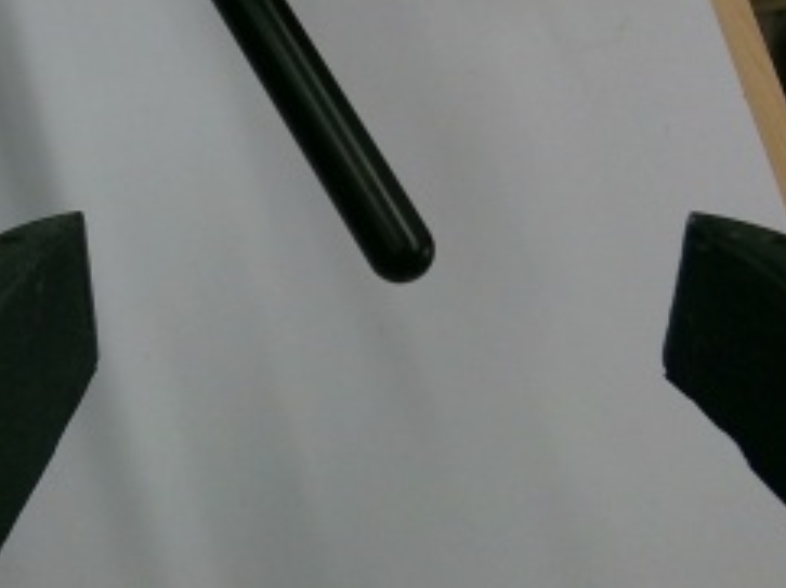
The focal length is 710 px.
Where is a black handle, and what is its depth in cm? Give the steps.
Location: (378, 212)
Edge pixels: (284, 116), (336, 84)
Span in the image = √((336 - 284)² + (116 - 84)²) = 61 px
Physical span ≈ 1.1 cm
Distance from the camera = focal length × physical span / span in the image = 710 × 1.1 / 61 = 12.8 cm
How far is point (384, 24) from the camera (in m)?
0.297
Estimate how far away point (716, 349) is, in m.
0.089
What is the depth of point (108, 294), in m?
0.214
